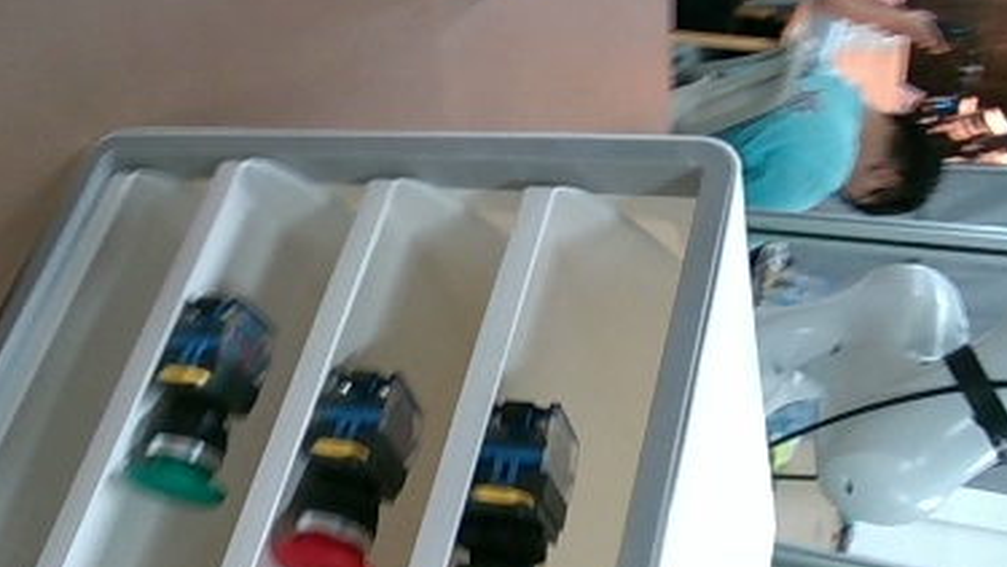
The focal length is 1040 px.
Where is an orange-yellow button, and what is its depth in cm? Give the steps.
Pixel: (506, 533)
Opposite edges: (462, 517), (560, 533)
Size in the image = sqrt((560 - 462)^2 + (533 - 517)^2) = 99 px
Physical size: about 3.2 cm
Depth = focal length * physical size / size in the image = 1040 * 3.2 / 99 = 33.6 cm
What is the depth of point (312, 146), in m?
0.423
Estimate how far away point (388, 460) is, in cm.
36.6
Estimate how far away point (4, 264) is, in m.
0.444
